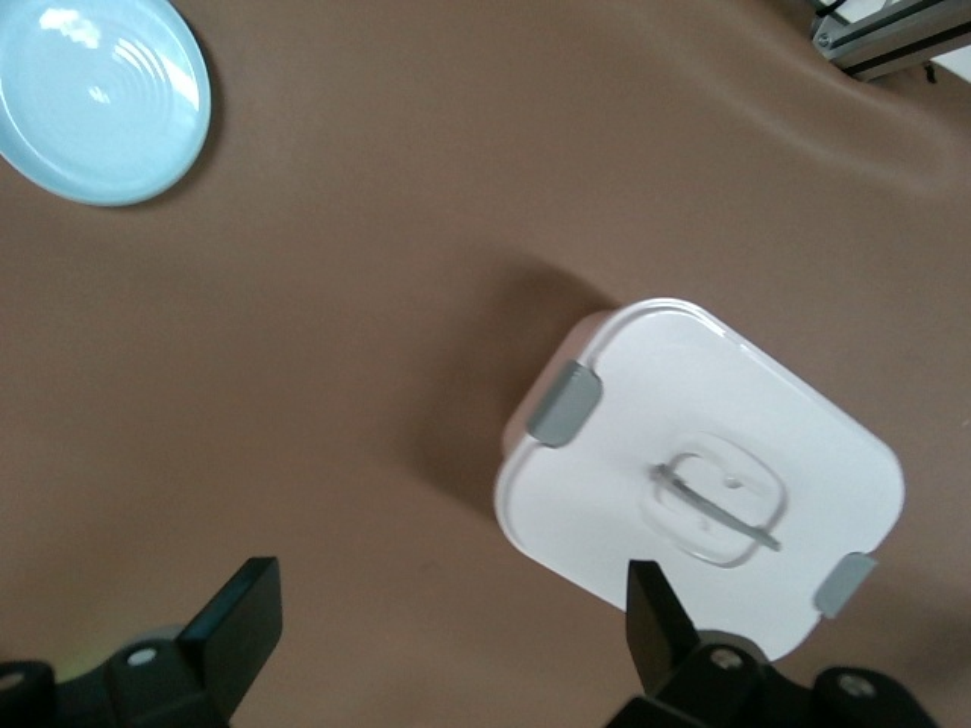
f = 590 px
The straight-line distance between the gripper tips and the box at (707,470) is 360 mm.
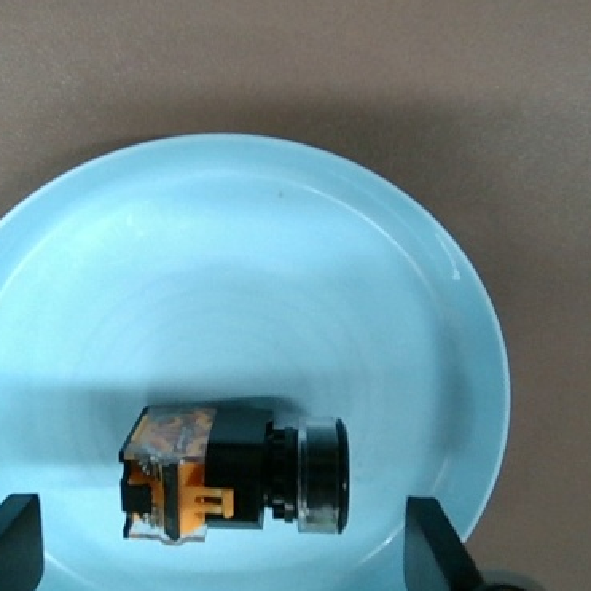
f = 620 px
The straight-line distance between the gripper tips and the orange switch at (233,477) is 17 mm.
